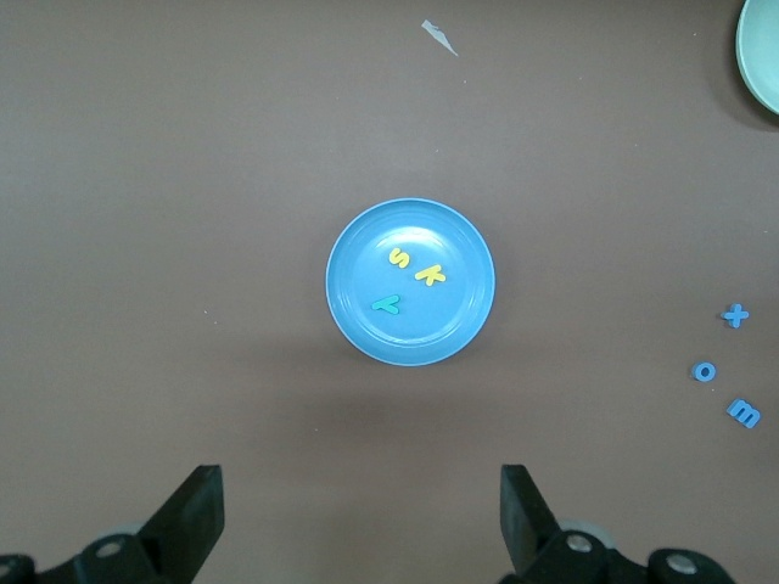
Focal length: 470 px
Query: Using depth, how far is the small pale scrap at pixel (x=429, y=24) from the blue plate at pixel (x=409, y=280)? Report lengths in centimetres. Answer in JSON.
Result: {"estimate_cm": 29.7}
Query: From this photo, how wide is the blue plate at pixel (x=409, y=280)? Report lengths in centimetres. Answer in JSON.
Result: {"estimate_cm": 19.7}
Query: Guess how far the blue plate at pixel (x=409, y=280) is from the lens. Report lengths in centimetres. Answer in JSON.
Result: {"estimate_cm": 56.9}
